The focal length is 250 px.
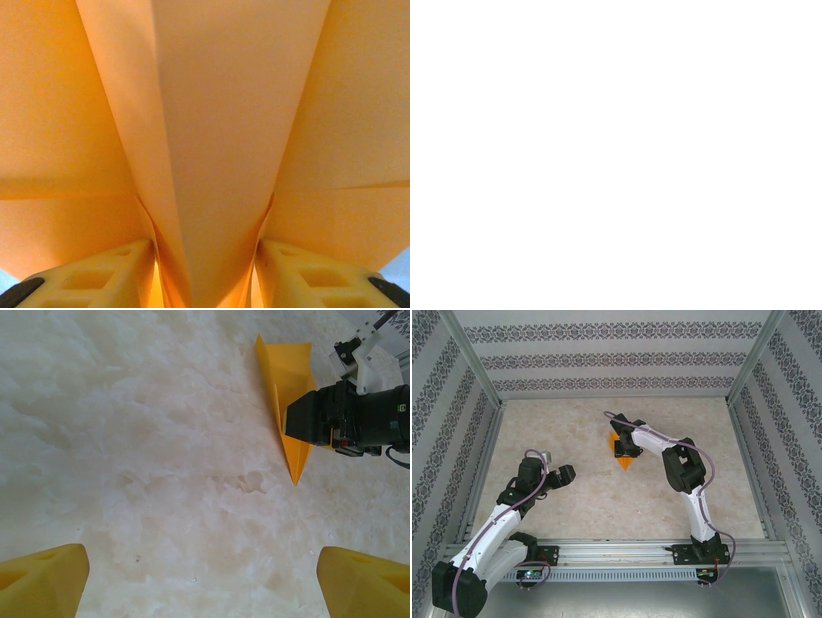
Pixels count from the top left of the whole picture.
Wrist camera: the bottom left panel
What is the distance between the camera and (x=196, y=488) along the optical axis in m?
0.256

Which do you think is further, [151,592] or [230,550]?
[230,550]

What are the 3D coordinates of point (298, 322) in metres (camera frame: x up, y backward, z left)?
(0.261, -0.453, -0.178)

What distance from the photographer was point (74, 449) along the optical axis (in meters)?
0.203

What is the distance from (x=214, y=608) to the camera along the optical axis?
0.235 meters

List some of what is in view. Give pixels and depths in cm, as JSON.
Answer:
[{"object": "paper plane", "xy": [290, 374], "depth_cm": 35.7}]

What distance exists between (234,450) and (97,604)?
0.201 meters

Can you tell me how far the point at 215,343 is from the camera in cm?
32.0

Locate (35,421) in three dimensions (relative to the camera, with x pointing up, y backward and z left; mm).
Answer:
(34, -192, 127)

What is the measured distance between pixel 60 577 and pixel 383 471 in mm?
587

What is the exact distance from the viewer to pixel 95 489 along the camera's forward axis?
0.204 metres

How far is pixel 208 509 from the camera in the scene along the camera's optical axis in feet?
0.847

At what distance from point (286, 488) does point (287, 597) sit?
0.421 ft

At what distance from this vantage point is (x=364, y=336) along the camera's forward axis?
27.3 centimetres

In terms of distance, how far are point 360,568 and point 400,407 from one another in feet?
0.721

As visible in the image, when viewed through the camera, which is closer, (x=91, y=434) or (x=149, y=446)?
(x=91, y=434)

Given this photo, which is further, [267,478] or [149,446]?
[267,478]

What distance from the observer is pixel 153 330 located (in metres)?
0.273
